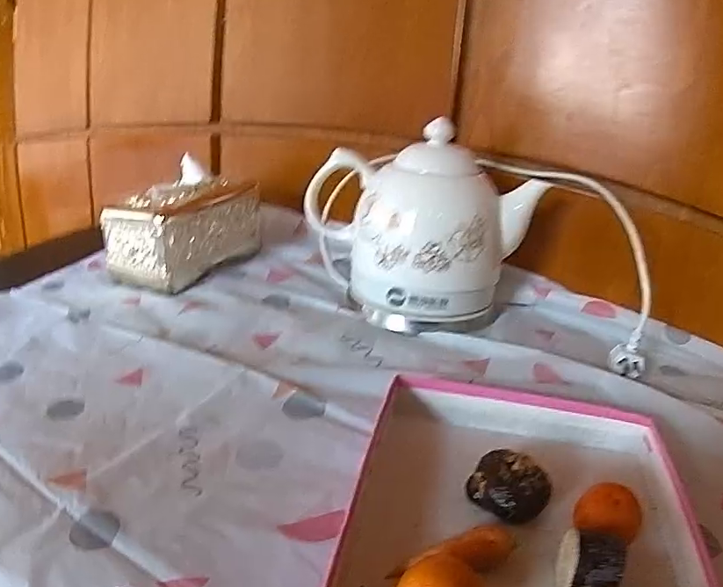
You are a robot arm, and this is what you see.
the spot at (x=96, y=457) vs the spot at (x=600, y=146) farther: spot at (x=600, y=146)
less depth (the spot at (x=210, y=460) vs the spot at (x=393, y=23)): spot at (x=210, y=460)
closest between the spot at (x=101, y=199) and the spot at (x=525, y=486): spot at (x=525, y=486)
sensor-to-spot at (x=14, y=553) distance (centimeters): 22.5
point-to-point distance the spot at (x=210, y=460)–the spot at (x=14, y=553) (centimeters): 13.6
